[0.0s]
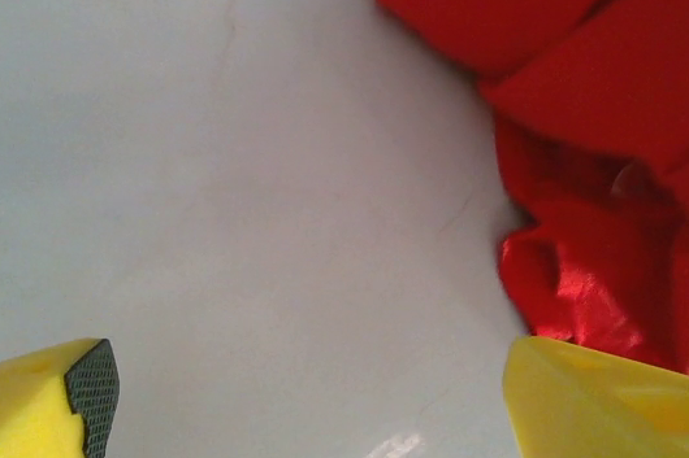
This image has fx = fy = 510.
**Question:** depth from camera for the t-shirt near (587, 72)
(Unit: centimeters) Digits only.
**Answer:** 22.7

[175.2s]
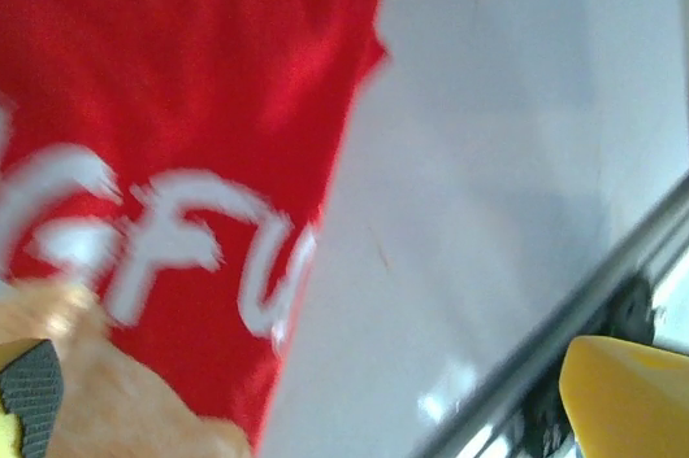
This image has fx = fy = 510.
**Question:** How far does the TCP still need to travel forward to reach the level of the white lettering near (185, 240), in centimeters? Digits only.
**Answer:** 9.7

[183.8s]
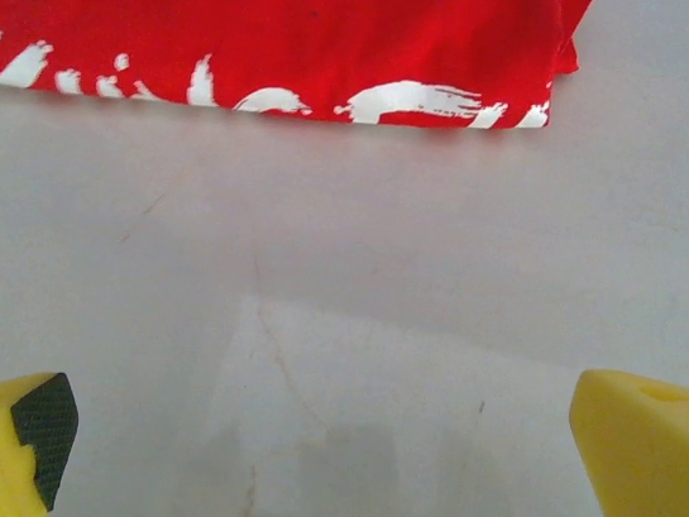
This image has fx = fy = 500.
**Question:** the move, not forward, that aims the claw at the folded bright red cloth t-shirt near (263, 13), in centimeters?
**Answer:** left by 2.2, up by 5.9

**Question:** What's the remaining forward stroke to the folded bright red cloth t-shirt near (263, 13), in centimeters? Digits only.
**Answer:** 13.6

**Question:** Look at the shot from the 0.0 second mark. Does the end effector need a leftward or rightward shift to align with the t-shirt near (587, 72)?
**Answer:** right

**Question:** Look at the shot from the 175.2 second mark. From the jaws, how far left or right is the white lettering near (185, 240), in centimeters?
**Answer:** left by 4.7

